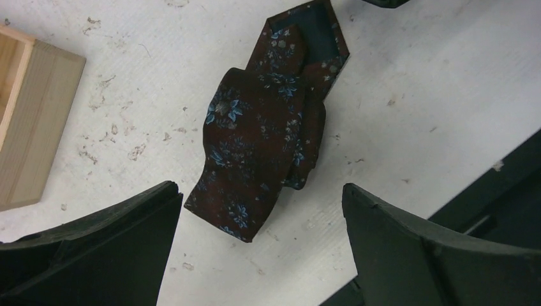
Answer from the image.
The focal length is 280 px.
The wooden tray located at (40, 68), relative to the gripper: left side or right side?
Left

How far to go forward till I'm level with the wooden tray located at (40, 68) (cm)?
About 12cm

